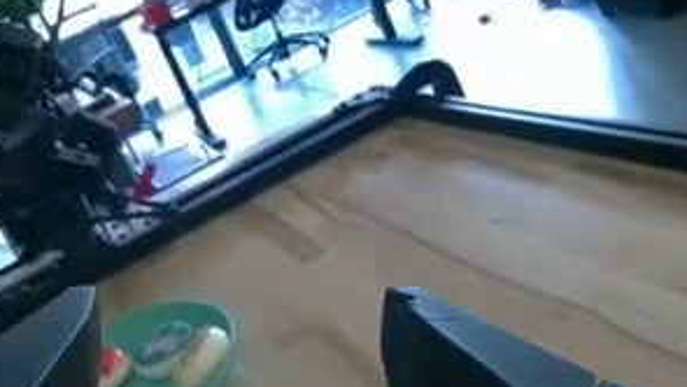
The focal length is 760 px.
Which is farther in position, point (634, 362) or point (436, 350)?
point (634, 362)

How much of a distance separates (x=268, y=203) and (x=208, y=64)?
4187 millimetres

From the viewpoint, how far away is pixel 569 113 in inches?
24.79

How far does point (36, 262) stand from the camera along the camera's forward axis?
0.749m

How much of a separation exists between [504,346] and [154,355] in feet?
1.471

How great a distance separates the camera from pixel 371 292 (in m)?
0.518

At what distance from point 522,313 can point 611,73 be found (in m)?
2.969

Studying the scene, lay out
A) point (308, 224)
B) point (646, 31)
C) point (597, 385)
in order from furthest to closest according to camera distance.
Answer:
point (646, 31) > point (308, 224) > point (597, 385)

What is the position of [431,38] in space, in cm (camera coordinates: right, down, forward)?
(49.3, -91.0, 466.9)

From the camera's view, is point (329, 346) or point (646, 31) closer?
point (329, 346)

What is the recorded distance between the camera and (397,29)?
16.081 feet

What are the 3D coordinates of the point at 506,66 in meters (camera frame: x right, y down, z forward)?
(0.734, -0.592, 3.775)

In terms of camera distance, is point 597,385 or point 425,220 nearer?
point 597,385

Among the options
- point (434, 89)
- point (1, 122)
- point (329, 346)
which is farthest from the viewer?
point (434, 89)

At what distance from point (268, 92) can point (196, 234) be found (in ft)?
13.723

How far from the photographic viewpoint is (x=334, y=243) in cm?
60.7

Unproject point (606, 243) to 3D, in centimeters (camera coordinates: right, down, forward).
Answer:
(14.6, 2.9, 47.3)

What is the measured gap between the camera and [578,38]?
372.7 cm

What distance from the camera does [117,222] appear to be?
2.502ft

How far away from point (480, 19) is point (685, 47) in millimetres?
1646

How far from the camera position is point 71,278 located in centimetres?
72.6

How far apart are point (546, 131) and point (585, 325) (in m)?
0.247

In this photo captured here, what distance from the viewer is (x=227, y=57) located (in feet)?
15.691
